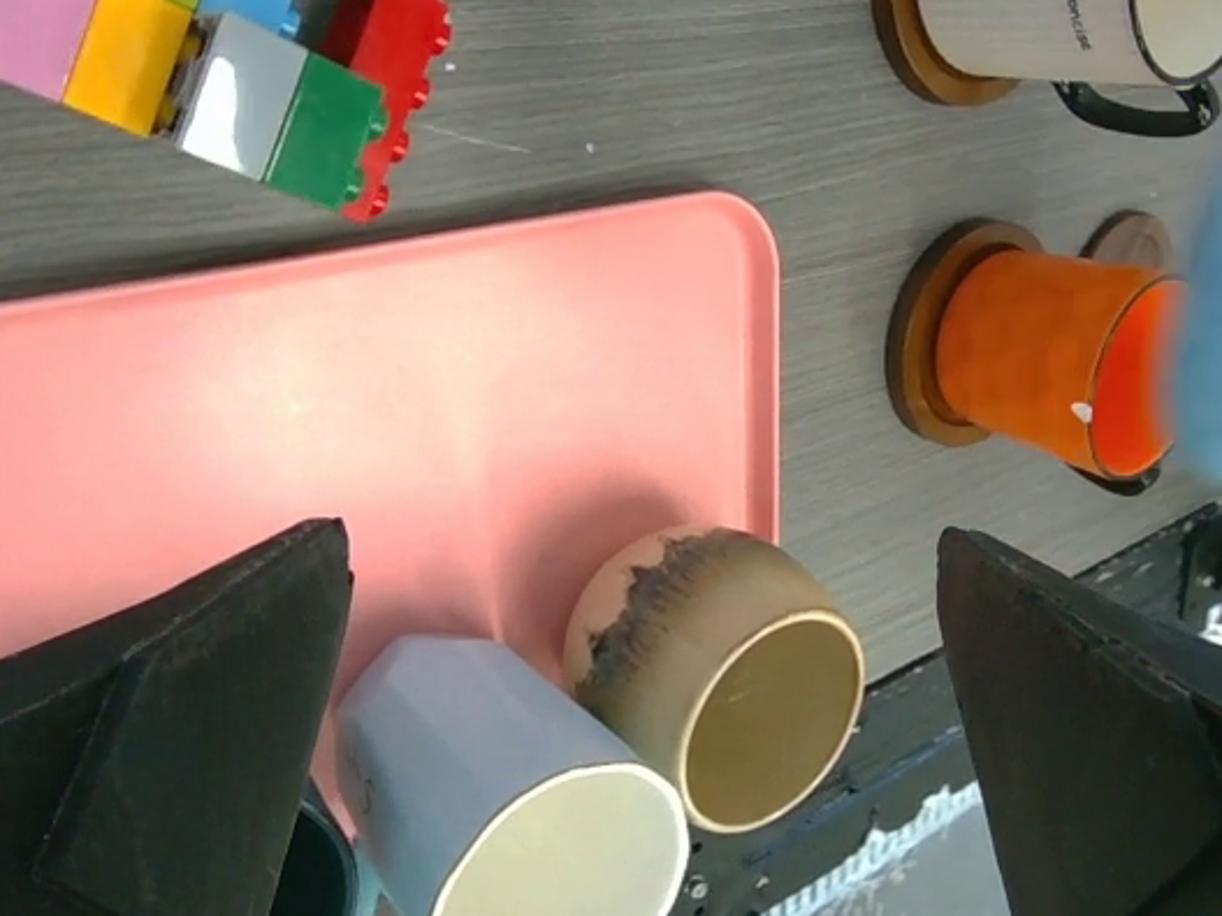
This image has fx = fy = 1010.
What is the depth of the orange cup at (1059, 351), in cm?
42.4
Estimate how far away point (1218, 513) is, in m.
0.691
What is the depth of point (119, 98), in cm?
23.2
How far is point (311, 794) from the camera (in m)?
0.255
